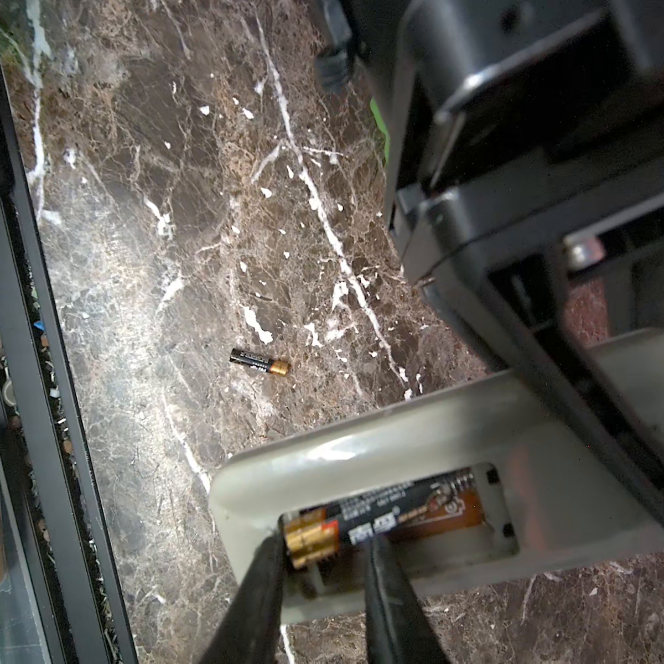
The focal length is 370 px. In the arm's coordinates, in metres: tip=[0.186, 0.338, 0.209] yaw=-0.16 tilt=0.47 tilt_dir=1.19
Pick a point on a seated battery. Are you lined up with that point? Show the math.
Seated battery: at (374, 518)
Going straight down, the gripper lands at: (316, 555)
Error right in the image ≈ 0.015 m
Error up in the image ≈ 0.009 m
Image right, in the arm's axes = (cos(yaw), sin(yaw)) = (cos(-0.16), sin(-0.16)) = (0.987, -0.159)
Image up, in the arm's axes = (-sin(yaw), cos(yaw)) = (0.159, 0.987)
Move = error right × image right + error up × image up = 0.015 × (0.987, -0.159) + 0.009 × (0.159, 0.987) = (0.016, 0.006) m
Goal = tip + move = (0.186, 0.338) + (0.016, 0.006) = (0.202, 0.344) m
Length of the move = √(0.016² + 0.006²) = 0.017 m
Lined up (within 0.02 m)? 0.017 < 0.02, so yes
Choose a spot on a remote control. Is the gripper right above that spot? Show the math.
Remote control: at (426, 437)
Going straight down, the gripper lands at: (316, 555)
Error right in the image ≈ 0.027 m
Error up in the image ≈ 0.029 m
Image right, in the arm's axes = (cos(yaw), sin(yaw)) = (cos(-0.16), sin(-0.16)) = (0.987, -0.159)
Image up, in the arm's axes = (-sin(yaw), cos(yaw)) = (0.159, 0.987)
Move = error right × image right + error up × image up = 0.027 × (0.987, -0.159) + 0.029 × (0.159, 0.987) = (0.031, 0.024) m
Goal = tip + move = (0.186, 0.338) + (0.031, 0.024) = (0.217, 0.362) m
Length of the move = √(0.031² + 0.024²) = 0.039 m
Lined up (within 0.02 m)? 0.039 ≥ 0.02, so no
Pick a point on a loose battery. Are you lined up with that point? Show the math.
Loose battery: at (259, 363)
Going straight down, the gripper lands at: (316, 555)
Error right in the image ≈ -0.022 m
Error up in the image ≈ 0.036 m
Image right, in the arm's axes = (cos(yaw), sin(yaw)) = (cos(-0.16), sin(-0.16)) = (0.987, -0.159)
Image up, in the arm's axes = (-sin(yaw), cos(yaw)) = (0.159, 0.987)
Move = error right × image right + error up × image up = -0.022 × (0.987, -0.159) + 0.036 × (0.159, 0.987) = (-0.016, 0.039) m
Goal = tip + move = (0.186, 0.338) + (-0.016, 0.039) = (0.170, 0.377) m
Length of the move = √((-0.016)² + 0.039²) = 0.042 m
Lined up (within 0.02 m)? 0.042 ≥ 0.02, so no
